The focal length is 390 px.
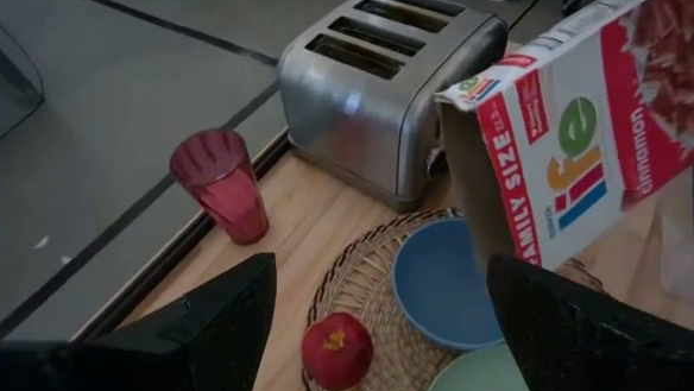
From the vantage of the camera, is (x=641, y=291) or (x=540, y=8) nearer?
(x=641, y=291)

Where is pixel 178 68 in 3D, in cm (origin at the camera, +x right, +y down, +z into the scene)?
(-106.1, -80.2, 245.8)

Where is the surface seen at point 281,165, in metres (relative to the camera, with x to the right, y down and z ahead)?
(-0.108, -0.048, 0.636)

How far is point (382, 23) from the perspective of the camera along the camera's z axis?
0.525 m

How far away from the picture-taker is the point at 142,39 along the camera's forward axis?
8.904 feet

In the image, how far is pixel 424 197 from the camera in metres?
0.564

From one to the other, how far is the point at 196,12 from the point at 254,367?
3285 mm

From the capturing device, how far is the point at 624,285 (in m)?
0.464

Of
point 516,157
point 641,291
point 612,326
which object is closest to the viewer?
point 612,326

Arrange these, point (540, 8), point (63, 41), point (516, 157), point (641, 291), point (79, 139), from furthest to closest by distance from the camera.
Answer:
1. point (63, 41)
2. point (540, 8)
3. point (79, 139)
4. point (641, 291)
5. point (516, 157)

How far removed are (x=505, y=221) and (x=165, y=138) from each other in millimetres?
2089

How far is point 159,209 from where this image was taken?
1.775 meters

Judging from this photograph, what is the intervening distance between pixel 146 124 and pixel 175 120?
165 mm

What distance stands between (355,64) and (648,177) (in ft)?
1.119

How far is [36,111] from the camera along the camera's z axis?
7.638ft

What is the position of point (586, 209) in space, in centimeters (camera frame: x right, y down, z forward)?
(21.8, 1.3, 34.3)

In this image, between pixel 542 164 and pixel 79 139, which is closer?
pixel 542 164

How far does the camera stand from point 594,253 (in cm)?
49.3

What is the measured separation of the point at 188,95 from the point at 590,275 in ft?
7.485

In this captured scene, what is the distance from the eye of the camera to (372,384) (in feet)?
1.375

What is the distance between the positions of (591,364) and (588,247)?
20.34 inches

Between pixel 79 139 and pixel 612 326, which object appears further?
pixel 79 139

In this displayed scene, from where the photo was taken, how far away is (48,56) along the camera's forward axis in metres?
2.695
